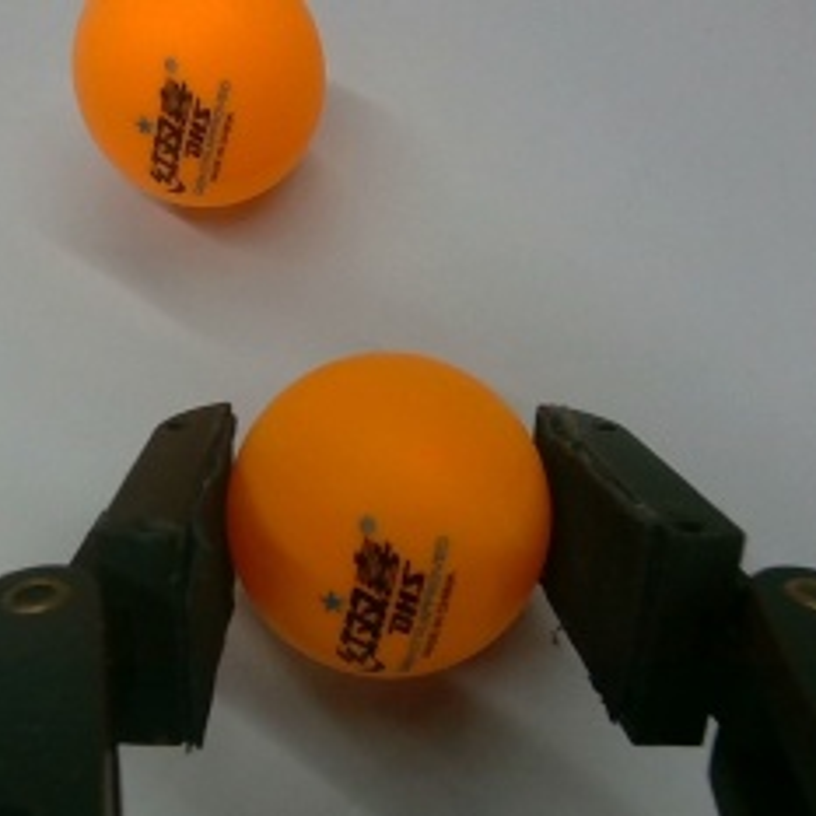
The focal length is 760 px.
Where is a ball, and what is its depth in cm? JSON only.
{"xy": [386, 516], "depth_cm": 6.9}
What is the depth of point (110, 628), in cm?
6.8
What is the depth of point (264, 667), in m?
0.109
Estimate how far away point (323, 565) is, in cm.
7.1
